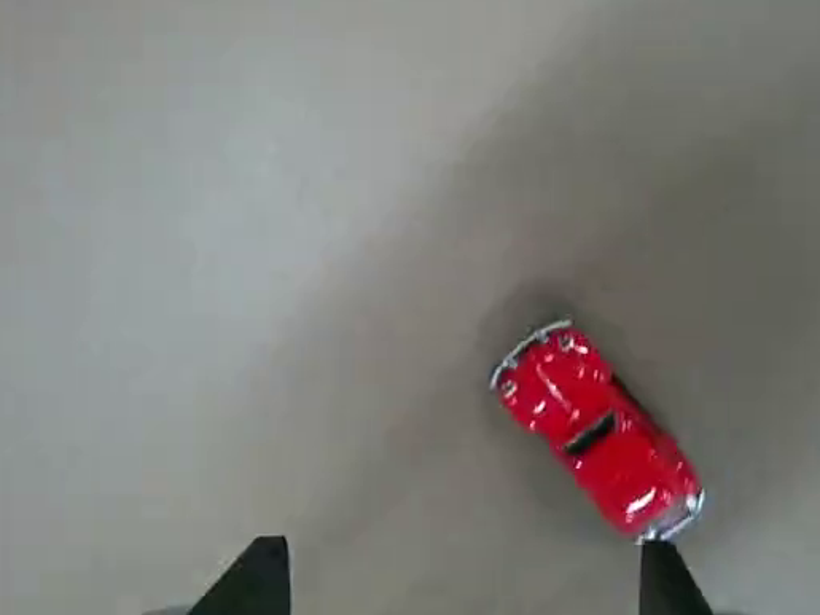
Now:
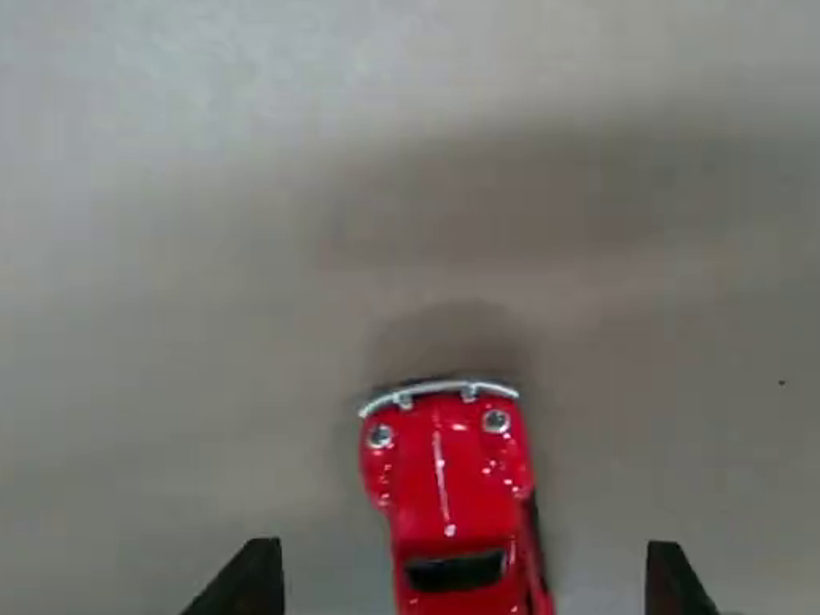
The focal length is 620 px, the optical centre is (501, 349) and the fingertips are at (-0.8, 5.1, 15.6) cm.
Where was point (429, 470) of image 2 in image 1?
[545, 392]
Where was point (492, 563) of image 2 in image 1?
[610, 424]
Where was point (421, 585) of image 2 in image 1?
[577, 454]
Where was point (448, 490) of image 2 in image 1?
[562, 396]
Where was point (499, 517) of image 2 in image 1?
[600, 397]
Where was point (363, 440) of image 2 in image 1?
[501, 397]
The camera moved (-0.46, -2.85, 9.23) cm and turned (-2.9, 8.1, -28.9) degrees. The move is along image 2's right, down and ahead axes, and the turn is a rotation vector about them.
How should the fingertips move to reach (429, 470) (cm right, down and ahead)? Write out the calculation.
Match in image 1: (545, 392)
Lens distortion: small
With the camera's turn undone = (545, 392) rotated by (2.9, -8.1, 28.9) degrees = (442, 356)
Shift in y = 356 - 470 = -114 px
Pixels from centre = 356 - 349 = 7 px
Depth = (focal length × move down - pixels from centre × move ahead) / shift = (620 × (-2.85) - 7 × 9.23) / (-114) = (-1767 - 64.61) / (-114) = -1831.61 / (-114) = 16.1 cm
Right of the camera = (x - centre x) × depth / focal length = (429 - 501) × 16.1 / 620 = -1.9 cm
Down from the camera = (y - centre y) × depth / focal length = (470 - 349) × 16.1 / 620 = 3.1 cm
Offset = (right, down, depth) - fingertips = (-1.9, 3.1, 16.1) - (-0.8, 5.1, 15.6) = (-1.1, -2.0, 0.5) cm
Would closing now pinch that exact spot? no
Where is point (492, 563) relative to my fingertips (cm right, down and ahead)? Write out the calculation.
Match in image 1: (610, 424)
Lens distortion: small
With the camera's turn undone = (610, 424) rotated by (2.9, -8.1, 28.9) degrees = (483, 414)
Shift in y = 414 - 563 = -149 px
Pixels from centre = 414 - 349 = 65 px
Depth = (focal length × move down - pixels from centre × move ahead) / shift = (620 × (-2.85) - 65 × 9.23) / (-149) = (-1767 - 599.95) / (-149) = -2366.95 / (-149) = 15.9 cm
Right of the camera = (x - centre x) × depth / focal length = (492 - 501) × 15.9 / 620 = -0.2 cm
Down from the camera = (y - centre y) × depth / focal length = (563 - 349) × 15.9 / 620 = 5.5 cm
Offset = (right, down, depth) - fingertips = (-0.2, 5.5, 15.9) - (-0.8, 5.1, 15.6) = (0.6, 0.4, 0.3) cm
Would closing now pinch that exact spot? yes
